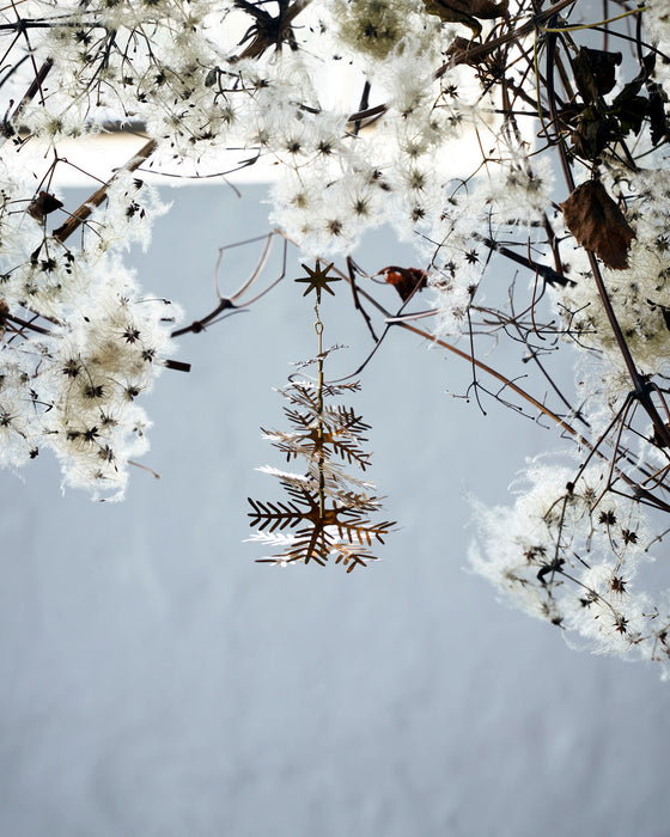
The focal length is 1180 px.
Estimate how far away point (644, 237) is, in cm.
58.3
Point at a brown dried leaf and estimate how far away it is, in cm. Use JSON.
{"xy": [598, 224], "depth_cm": 51.5}
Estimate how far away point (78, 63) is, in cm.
55.5
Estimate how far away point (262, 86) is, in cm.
54.8
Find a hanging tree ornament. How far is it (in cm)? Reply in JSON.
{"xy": [326, 481], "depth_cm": 56.3}
